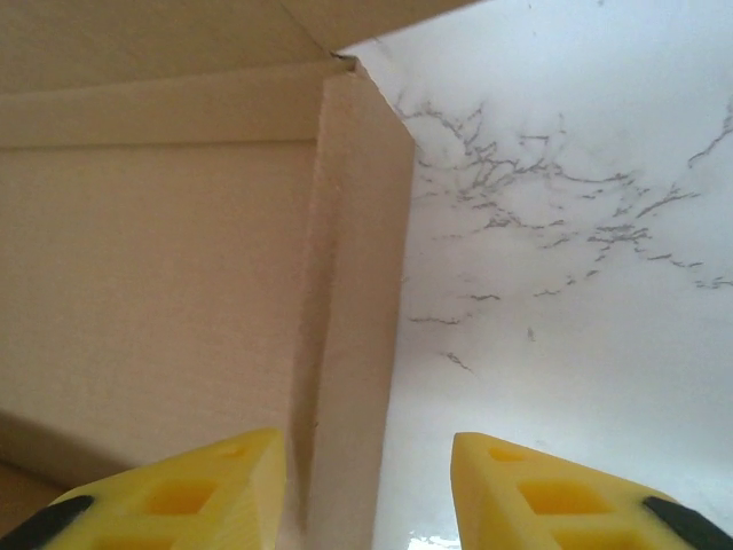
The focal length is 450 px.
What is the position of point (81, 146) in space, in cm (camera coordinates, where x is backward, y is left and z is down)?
(-21.1, 13.4, -6.3)

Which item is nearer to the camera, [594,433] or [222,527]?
[222,527]

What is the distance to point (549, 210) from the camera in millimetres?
133

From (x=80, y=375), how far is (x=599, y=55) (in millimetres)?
241

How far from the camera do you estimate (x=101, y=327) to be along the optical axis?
0.204 metres

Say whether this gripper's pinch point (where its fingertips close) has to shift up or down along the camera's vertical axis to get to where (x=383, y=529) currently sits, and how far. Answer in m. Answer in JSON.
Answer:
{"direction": "down", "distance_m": 0.046}

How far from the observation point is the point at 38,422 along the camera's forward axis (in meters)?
0.217

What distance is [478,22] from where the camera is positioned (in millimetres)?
144

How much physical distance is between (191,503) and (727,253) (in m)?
0.136

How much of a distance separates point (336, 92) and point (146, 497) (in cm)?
8.8

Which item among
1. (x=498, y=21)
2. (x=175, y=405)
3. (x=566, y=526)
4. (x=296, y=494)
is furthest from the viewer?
(x=175, y=405)

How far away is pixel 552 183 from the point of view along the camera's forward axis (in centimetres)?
13.3

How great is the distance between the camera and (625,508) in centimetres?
6.1

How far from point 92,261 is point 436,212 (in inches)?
6.44

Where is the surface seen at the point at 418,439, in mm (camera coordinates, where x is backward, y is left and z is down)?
(-144, -17, 51)

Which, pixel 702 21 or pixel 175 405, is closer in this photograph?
pixel 702 21

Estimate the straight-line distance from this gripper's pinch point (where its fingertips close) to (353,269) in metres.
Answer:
0.042

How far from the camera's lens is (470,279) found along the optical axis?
14.1cm

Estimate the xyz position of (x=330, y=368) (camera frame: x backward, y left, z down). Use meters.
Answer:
(-0.103, 0.008, 0.020)

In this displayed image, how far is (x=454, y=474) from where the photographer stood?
92 millimetres

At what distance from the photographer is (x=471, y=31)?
5.68 inches

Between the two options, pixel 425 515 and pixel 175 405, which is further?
pixel 175 405

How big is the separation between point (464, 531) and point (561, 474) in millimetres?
25

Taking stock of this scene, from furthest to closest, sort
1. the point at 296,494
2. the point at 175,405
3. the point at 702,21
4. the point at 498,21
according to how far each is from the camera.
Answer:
1. the point at 175,405
2. the point at 498,21
3. the point at 702,21
4. the point at 296,494

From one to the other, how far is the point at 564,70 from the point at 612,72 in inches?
0.51

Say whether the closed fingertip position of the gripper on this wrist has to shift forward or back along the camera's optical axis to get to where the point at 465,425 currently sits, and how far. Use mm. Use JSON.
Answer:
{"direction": "forward", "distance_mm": 46}

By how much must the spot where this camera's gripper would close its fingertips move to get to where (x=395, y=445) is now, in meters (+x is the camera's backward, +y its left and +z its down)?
(-0.054, -0.009, 0.018)
